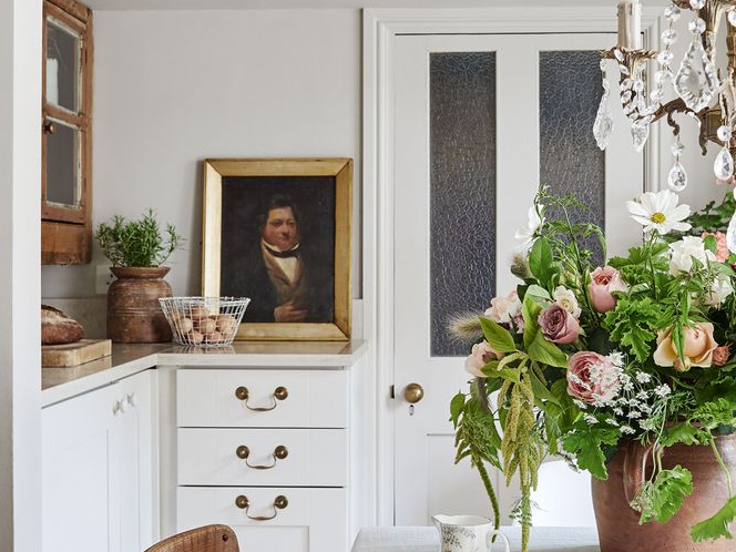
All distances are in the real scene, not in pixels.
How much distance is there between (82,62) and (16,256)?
2.10 m

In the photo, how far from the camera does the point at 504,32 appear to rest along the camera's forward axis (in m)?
3.77

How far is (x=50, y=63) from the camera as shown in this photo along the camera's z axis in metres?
3.56

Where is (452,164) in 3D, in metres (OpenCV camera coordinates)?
(0.30, -0.40, 3.78)

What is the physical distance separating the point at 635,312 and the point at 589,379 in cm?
10

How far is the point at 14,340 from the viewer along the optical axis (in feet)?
6.19

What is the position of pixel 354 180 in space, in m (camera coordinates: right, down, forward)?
(-0.05, -0.34, 3.81)

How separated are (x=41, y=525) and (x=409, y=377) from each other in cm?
189

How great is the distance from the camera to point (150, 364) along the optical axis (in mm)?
3147

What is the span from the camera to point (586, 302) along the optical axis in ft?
4.65

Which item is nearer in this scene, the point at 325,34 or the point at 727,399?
the point at 727,399

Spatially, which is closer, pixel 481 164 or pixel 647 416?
pixel 647 416

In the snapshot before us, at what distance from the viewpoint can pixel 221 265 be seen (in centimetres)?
386

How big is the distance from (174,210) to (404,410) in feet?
3.61

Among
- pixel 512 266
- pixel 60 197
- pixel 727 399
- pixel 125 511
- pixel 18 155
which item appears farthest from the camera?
pixel 60 197

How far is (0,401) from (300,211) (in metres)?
2.04

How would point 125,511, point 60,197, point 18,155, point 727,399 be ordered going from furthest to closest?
1. point 60,197
2. point 125,511
3. point 18,155
4. point 727,399

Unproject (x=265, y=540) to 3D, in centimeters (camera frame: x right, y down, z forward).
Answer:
(-30, 79, 321)

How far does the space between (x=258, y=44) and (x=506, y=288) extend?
4.09 feet

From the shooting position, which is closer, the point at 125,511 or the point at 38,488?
the point at 38,488

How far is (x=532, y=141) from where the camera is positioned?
12.3 ft

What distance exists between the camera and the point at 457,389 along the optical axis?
12.3ft

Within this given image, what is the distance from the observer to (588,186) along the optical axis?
3.75 m
